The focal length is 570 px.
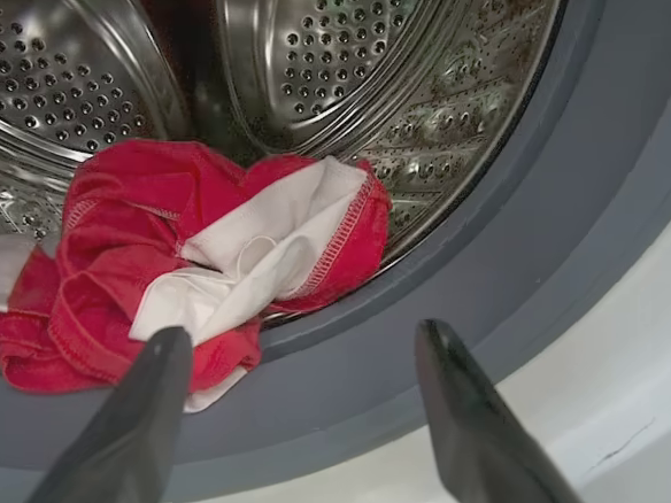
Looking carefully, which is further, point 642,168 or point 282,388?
point 282,388

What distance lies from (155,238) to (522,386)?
0.537 feet

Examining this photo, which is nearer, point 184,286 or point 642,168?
point 642,168

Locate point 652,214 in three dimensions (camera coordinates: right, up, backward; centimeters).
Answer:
(8.9, 1.0, -16.0)

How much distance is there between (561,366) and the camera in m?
0.214

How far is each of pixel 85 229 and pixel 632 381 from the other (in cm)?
23.1

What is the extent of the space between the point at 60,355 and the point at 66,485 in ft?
0.511

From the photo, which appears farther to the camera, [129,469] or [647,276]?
[647,276]

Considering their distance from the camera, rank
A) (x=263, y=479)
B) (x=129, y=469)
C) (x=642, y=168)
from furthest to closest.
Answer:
(x=263, y=479) → (x=642, y=168) → (x=129, y=469)

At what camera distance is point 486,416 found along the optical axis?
7.8 centimetres

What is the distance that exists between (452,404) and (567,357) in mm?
148

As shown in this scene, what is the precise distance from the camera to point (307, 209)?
0.237 meters

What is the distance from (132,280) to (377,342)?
0.333 feet

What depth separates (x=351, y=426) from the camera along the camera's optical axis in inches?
8.03

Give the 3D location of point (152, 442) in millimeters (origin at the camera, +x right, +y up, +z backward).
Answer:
(-27, -28, -81)

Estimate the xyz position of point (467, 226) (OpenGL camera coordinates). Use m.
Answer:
(0.048, 0.009, -0.208)

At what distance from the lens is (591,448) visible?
23.7 centimetres

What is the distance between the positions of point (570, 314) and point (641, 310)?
3.3 centimetres

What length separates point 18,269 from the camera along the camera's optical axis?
22.1 centimetres

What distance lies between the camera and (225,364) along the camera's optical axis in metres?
0.224

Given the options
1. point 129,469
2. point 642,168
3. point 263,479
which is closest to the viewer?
point 129,469

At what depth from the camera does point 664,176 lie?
15.2 cm

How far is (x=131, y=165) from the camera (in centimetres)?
26.6
